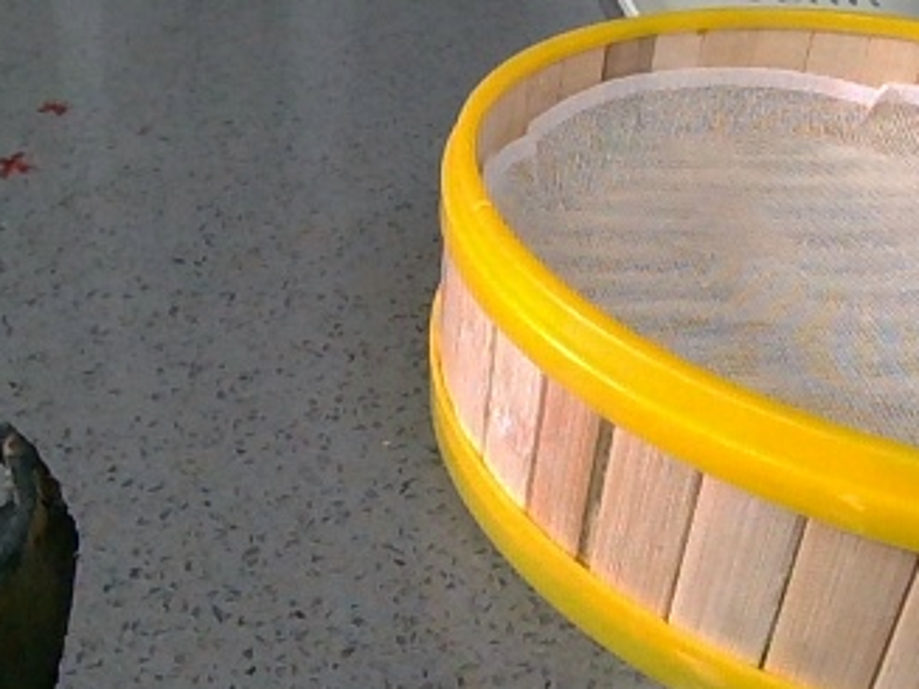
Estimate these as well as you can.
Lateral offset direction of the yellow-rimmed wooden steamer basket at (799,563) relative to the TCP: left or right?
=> The yellow-rimmed wooden steamer basket lies to the gripper's right.
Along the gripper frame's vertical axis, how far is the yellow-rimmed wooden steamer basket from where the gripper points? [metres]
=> The TCP, moving up or down in the tool frame to center on the yellow-rimmed wooden steamer basket, needs to go 0.063 m down.
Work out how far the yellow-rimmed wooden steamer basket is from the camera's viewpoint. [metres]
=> The yellow-rimmed wooden steamer basket appears at a camera distance of 0.185 m.
